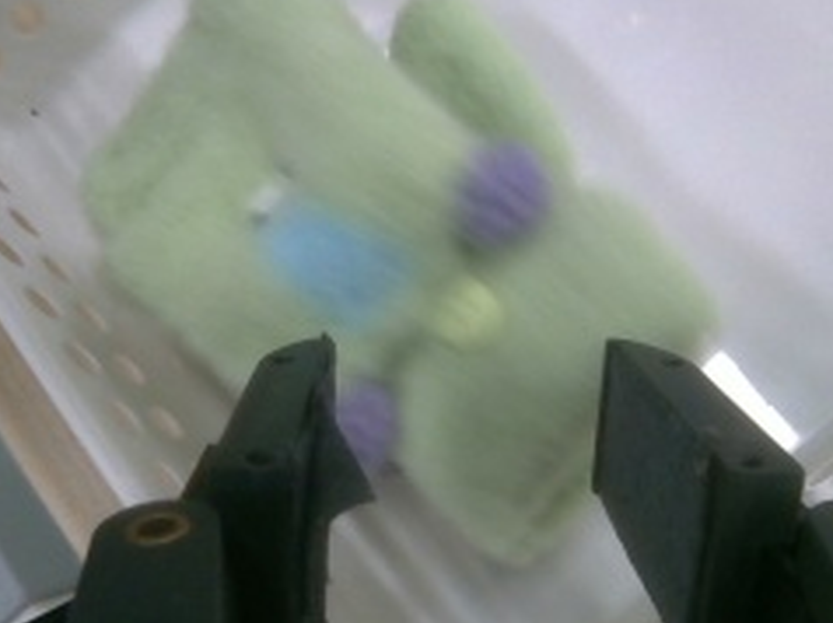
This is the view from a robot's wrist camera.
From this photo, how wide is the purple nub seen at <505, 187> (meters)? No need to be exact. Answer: 0.01 m
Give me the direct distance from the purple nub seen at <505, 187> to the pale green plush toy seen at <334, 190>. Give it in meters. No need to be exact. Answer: 0.03 m
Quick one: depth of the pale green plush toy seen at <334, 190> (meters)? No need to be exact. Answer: 0.12 m
